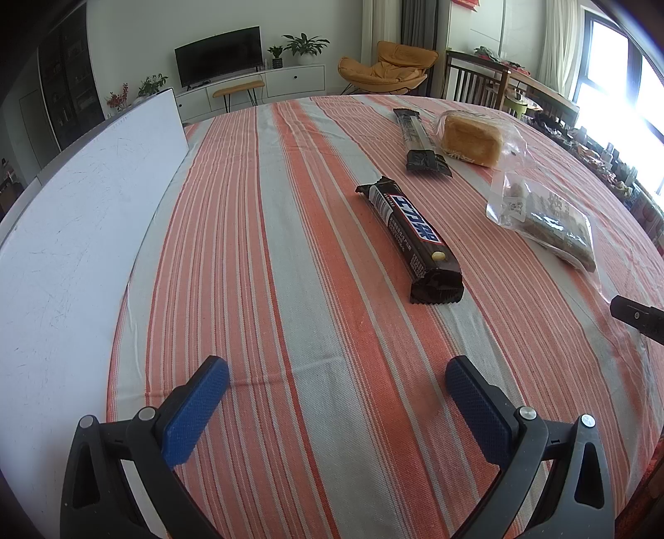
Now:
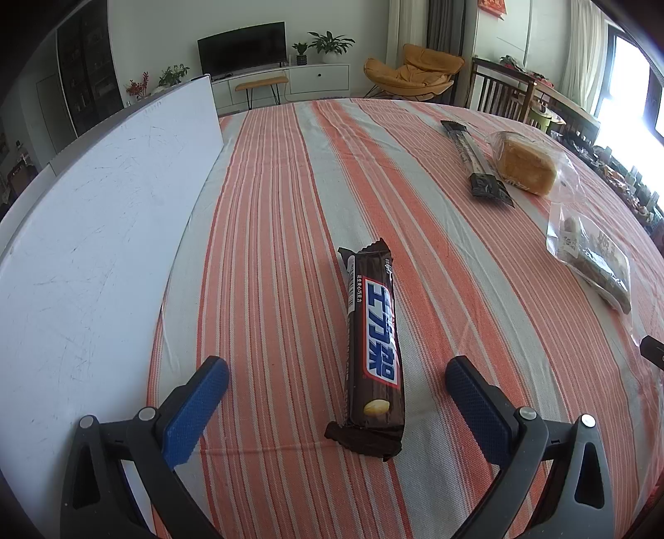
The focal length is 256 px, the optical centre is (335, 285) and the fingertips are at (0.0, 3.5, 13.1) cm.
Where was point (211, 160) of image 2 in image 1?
[176, 164]
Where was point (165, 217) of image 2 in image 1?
[131, 211]
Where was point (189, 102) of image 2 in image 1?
[153, 114]
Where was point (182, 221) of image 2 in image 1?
[148, 215]
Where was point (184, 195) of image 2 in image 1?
[149, 194]
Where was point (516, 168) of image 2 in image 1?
[458, 142]
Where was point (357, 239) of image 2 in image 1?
[286, 217]
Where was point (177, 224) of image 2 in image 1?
[142, 217]
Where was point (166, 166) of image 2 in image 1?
[132, 170]
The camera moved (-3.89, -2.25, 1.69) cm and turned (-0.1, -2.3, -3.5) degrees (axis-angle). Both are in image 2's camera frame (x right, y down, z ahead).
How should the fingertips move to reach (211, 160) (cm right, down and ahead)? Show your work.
Match in image 1: (176, 164)
Lens distortion: too large to triangulate
Estimated depth ≈ 22.5 cm
Right of the camera ≈ -13.1 cm
Down from the camera ≈ -13.2 cm
Offset = (right, down, depth) - fingertips = (-13.1, -13.2, 22.5) - (0.0, 3.5, 13.1) = (-13.1, -16.7, 9.4) cm
Between the fingers? no
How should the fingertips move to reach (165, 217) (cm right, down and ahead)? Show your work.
Match in image 1: (131, 211)
Lens distortion: too large to triangulate
Estimated depth ≈ 13.9 cm
Right of the camera ≈ -11.3 cm
Down from the camera ≈ -4.5 cm
Offset = (right, down, depth) - fingertips = (-11.3, -4.5, 13.9) - (0.0, 3.5, 13.1) = (-11.3, -8.0, 0.8) cm
Between the fingers? no
